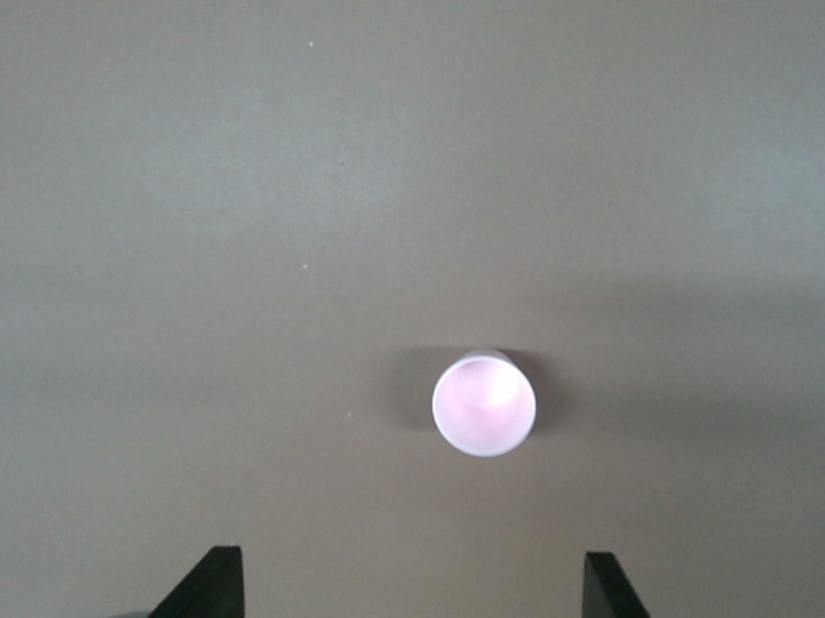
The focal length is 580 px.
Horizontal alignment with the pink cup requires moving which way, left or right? right
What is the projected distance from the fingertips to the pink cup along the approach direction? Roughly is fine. 33 cm
